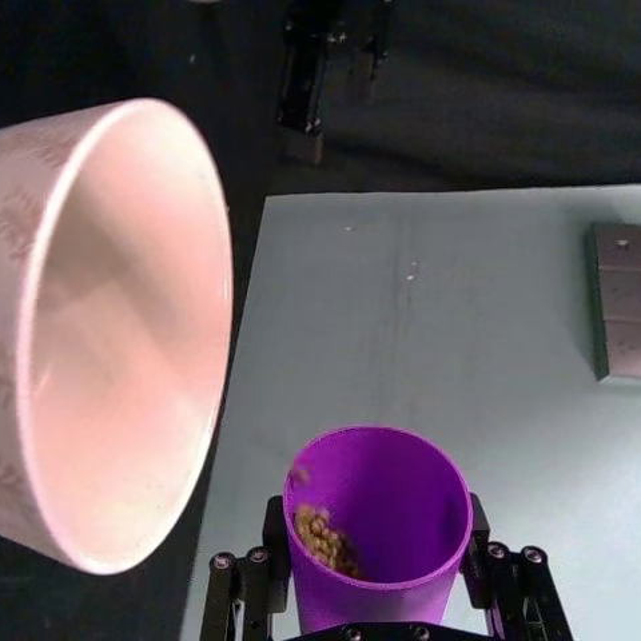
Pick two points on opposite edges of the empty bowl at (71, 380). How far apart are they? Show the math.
Physical span ~ 9.8 cm
Edge pixels: (71, 112), (71, 566)
Apparent span = 566 - 112 = 454 px
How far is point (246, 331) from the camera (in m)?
0.842
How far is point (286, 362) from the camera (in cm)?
81.9
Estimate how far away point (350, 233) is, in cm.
90.3
